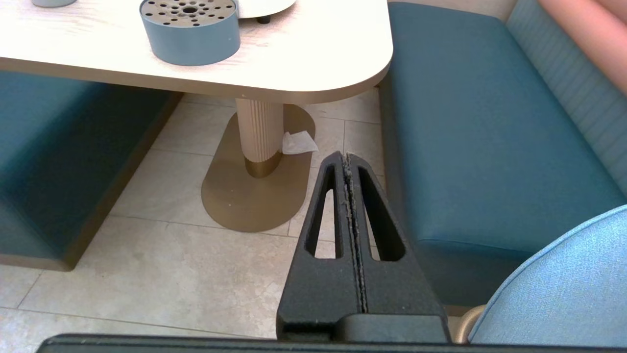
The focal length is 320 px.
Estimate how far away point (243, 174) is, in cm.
119.1
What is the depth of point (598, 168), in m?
0.747
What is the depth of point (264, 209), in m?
1.095
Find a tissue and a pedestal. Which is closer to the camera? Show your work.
Tissue: pixel (298, 143), depth ≈ 129.5 cm
Pedestal: pixel (259, 138), depth ≈ 104.5 cm
Depths: 104.5 < 129.5
Closer to the camera: pedestal
